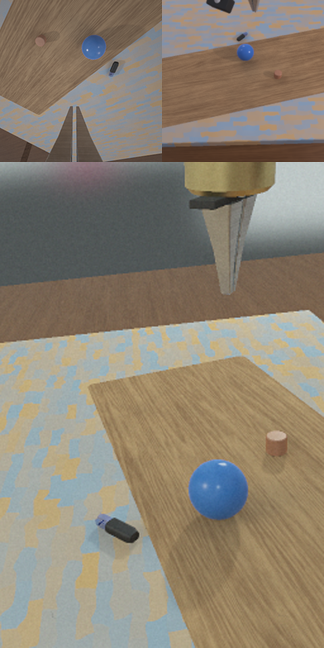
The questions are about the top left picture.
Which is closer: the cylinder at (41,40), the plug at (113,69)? the cylinder
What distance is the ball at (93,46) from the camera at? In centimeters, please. approximately 25.0 centimeters
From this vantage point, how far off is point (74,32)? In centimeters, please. approximately 28.3 centimeters
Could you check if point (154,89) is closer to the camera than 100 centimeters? yes
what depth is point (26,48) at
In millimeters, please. approximately 307 millimeters
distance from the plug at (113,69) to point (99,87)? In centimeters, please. approximately 9.0 centimeters
